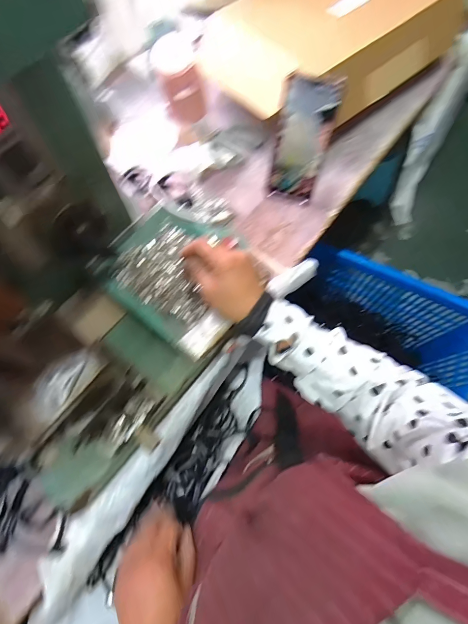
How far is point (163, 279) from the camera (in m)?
0.408
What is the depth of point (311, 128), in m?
0.462
